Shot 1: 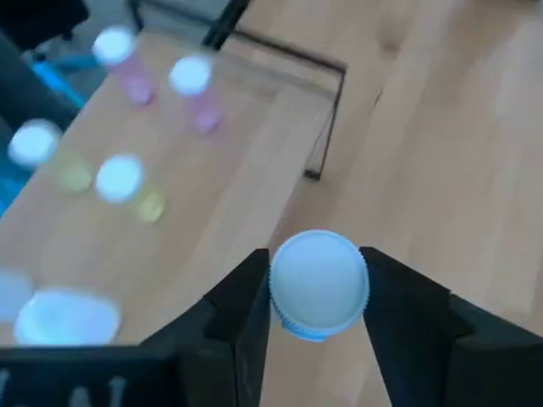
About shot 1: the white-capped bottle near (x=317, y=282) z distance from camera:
9 cm
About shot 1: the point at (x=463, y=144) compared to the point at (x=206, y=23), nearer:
the point at (x=206, y=23)
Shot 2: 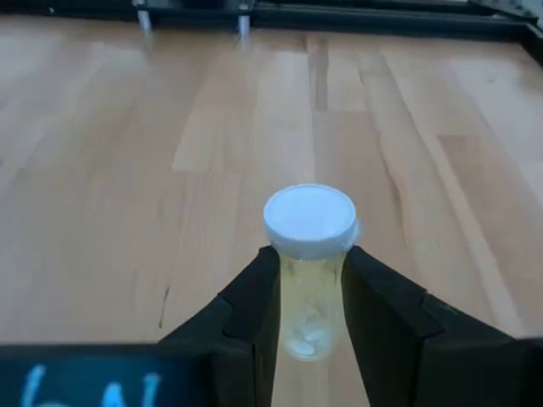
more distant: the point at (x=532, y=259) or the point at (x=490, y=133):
the point at (x=490, y=133)
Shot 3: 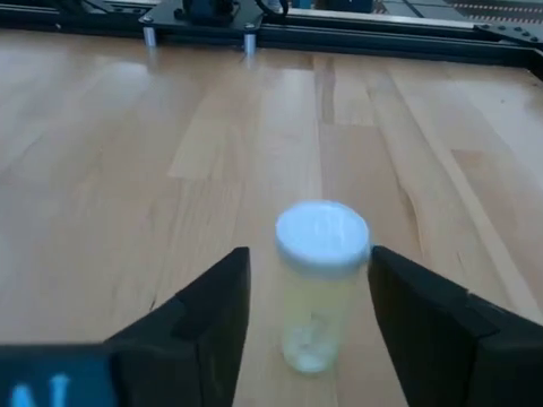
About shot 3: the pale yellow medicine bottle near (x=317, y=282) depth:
11 cm
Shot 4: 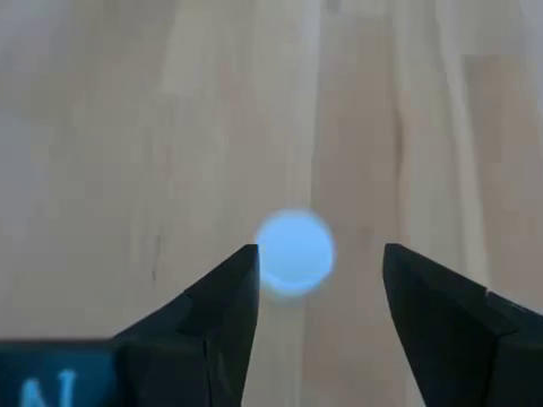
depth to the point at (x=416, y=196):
20 cm
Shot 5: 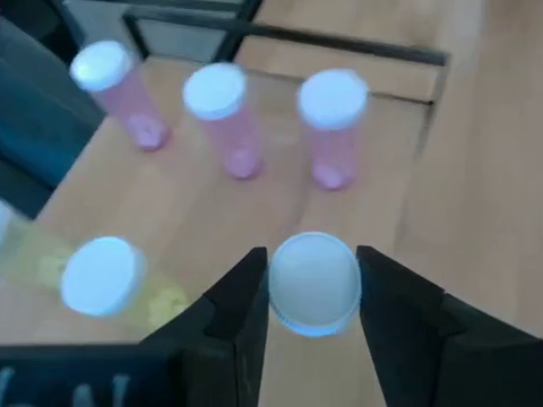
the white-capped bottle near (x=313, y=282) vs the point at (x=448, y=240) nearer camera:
the white-capped bottle near (x=313, y=282)
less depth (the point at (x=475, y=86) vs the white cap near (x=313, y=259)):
the white cap near (x=313, y=259)
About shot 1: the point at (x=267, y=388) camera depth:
37 cm
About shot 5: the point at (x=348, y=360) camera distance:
16 cm
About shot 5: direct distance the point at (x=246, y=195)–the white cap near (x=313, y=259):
11 cm
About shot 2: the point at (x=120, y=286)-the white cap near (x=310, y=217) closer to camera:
the white cap near (x=310, y=217)
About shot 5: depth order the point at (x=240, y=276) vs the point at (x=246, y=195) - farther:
the point at (x=246, y=195)
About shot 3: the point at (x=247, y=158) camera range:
24 cm
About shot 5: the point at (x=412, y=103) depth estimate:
21 cm
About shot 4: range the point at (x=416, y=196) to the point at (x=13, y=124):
23 cm
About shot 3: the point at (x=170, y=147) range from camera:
25 cm
